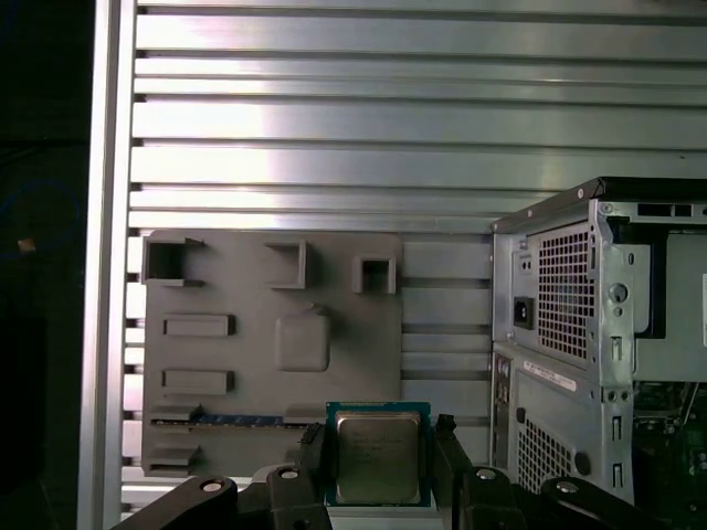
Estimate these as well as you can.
the spot at pixel (30, 512) camera distance (m): 1.21
distance camera to the tray located at (363, 352) (m): 0.37
direct distance the tray located at (363, 352)–the thin blue-flecked strip located at (249, 420) (m): 0.11
the thin blue-flecked strip located at (249, 420) depth (m): 0.36
